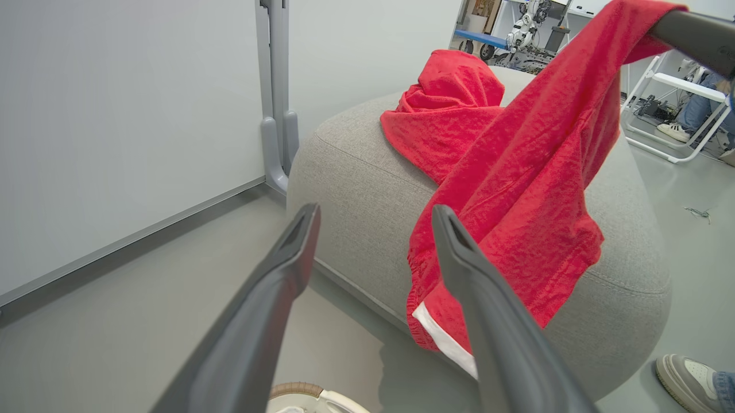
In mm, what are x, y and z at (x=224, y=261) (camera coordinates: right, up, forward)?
(-289, -128, 570)

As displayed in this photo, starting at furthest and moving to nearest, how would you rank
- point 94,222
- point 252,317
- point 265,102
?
point 265,102 > point 94,222 > point 252,317

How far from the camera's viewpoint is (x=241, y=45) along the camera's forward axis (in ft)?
1.686

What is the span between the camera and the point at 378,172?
14.77 inches

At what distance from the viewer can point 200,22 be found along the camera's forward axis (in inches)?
17.35

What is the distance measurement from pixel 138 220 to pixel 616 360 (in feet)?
2.370

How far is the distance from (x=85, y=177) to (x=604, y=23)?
626mm

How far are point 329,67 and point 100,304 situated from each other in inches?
26.76

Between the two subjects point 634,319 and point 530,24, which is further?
point 530,24

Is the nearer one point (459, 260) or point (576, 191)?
point (459, 260)

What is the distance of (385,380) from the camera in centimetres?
44.3

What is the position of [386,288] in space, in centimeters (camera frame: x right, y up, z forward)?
(2.8, -12.9, 40.3)

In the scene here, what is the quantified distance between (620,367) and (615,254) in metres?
0.116

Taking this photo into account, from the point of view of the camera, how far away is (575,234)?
196 millimetres

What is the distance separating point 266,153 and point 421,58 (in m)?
0.741

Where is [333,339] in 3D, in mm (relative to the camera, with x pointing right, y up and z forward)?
(-58, -243, 483)

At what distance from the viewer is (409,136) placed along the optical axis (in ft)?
1.157

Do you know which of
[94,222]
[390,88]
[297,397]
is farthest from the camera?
[390,88]

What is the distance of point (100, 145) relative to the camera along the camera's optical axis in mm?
406

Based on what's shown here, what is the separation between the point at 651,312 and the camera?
256 mm

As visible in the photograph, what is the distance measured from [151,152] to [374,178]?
393 millimetres

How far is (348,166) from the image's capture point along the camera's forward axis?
392mm

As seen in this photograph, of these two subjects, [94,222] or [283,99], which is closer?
[94,222]
